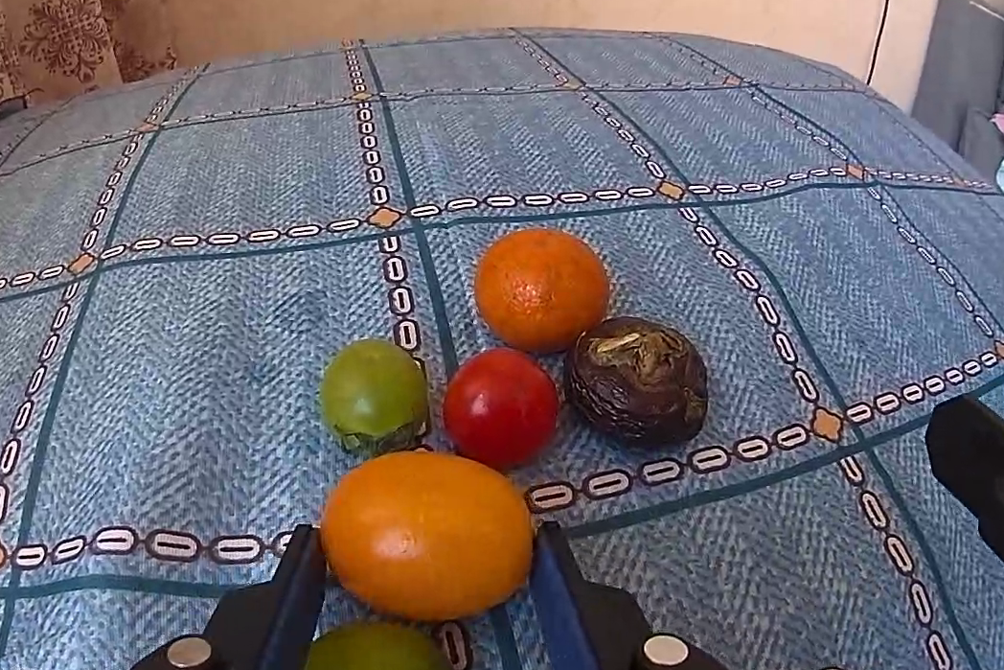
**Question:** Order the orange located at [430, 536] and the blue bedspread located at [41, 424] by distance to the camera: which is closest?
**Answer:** The orange.

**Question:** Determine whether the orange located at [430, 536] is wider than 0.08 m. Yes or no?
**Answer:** No.

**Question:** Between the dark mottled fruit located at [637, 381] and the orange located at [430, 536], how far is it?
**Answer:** Approximately 0.069 m.

